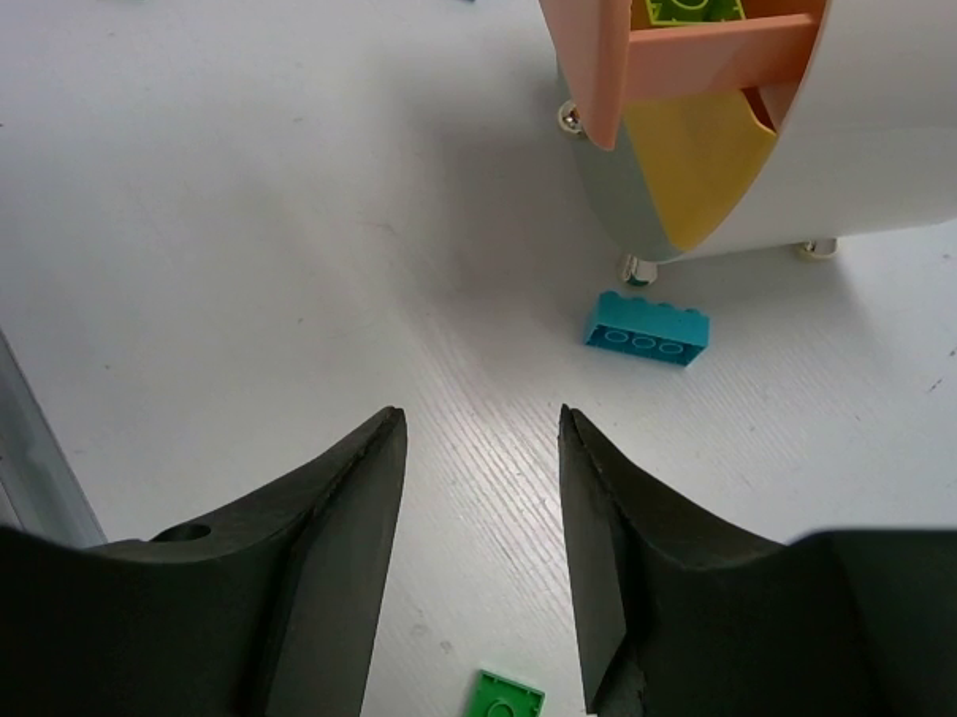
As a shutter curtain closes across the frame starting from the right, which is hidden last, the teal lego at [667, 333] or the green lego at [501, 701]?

the green lego

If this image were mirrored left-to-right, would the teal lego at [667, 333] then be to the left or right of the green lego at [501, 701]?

left

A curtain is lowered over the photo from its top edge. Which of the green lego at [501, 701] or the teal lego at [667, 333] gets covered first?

the teal lego

